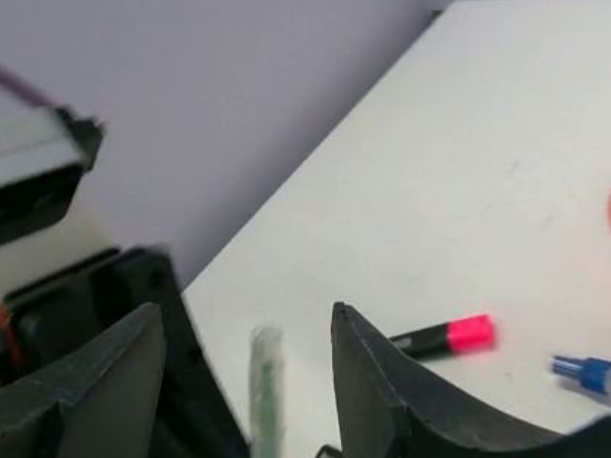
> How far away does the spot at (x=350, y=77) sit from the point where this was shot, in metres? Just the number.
0.892
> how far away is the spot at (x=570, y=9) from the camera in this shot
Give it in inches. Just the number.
28.5
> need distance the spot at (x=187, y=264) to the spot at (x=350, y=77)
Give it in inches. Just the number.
14.7
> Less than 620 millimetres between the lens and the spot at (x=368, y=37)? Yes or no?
no
